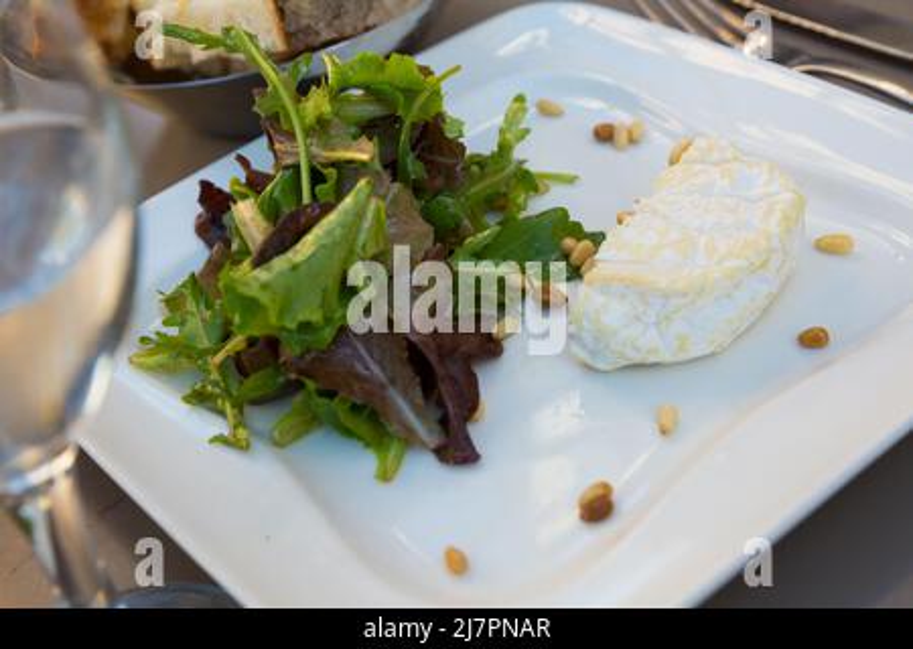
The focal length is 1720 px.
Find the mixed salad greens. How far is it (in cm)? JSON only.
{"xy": [331, 224], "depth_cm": 49.6}
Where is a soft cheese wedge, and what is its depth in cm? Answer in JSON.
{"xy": [690, 262], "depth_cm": 51.5}
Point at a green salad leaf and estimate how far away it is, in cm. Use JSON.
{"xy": [307, 270], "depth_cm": 49.1}
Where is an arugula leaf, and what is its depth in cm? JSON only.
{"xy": [274, 86], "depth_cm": 54.3}
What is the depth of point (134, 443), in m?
0.496
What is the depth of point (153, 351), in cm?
52.4
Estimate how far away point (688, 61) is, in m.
0.625
